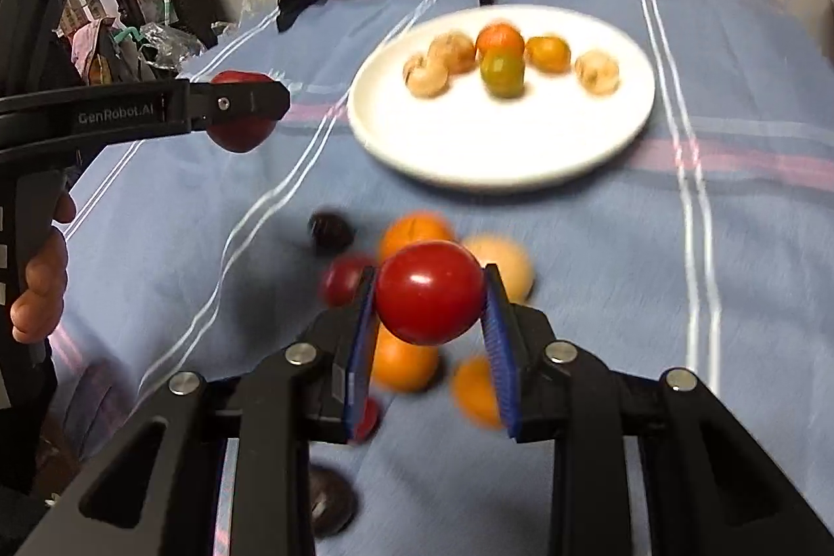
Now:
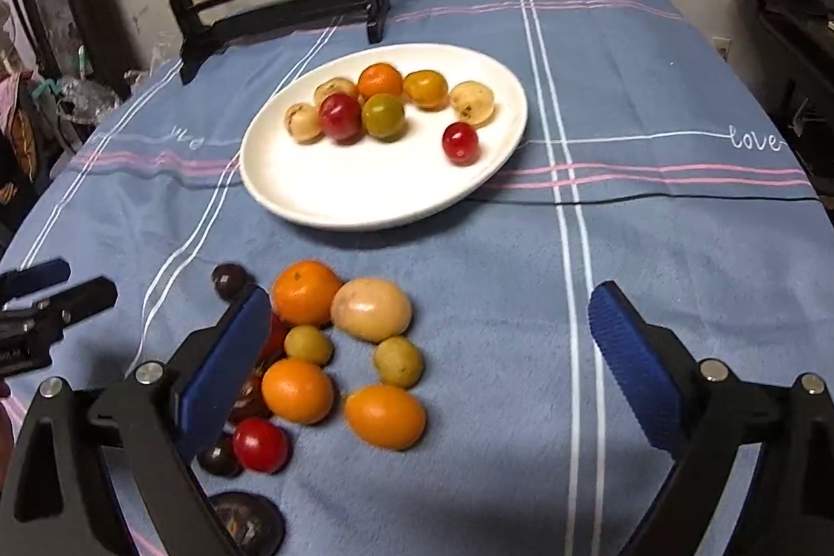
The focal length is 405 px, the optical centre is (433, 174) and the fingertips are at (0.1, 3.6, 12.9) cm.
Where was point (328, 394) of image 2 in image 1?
[432, 360]
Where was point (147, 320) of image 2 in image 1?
[228, 261]
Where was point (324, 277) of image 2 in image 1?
[439, 232]
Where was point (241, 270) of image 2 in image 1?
[343, 217]
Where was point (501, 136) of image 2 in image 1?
[629, 107]
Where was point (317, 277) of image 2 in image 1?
[433, 231]
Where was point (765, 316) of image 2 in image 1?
out of view
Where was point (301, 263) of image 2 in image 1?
[414, 215]
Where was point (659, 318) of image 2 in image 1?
[772, 314]
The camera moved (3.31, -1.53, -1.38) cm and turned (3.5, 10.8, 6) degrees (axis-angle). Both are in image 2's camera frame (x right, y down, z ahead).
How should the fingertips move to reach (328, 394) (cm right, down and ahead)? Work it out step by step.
Match in image 1: (432, 360)
Lens distortion: too large to triangulate
Depth: about 18.4 cm
Right of the camera: about -5.5 cm
Down from the camera: about 11.5 cm
Offset = (right, down, depth) - fingertips = (-5.5, 11.5, 18.4) - (0.1, 3.6, 12.9) = (-5.6, 7.9, 5.5) cm
Between the fingers? no
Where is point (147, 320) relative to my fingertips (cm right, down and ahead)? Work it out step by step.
Match in image 1: (228, 261)
Lens distortion: too large to triangulate
Depth: about 24.0 cm
Right of the camera: about -22.1 cm
Down from the camera: about 11.2 cm
Offset = (right, down, depth) - fingertips = (-22.1, 11.2, 24.0) - (0.1, 3.6, 12.9) = (-22.2, 7.6, 11.1) cm
Between the fingers? no
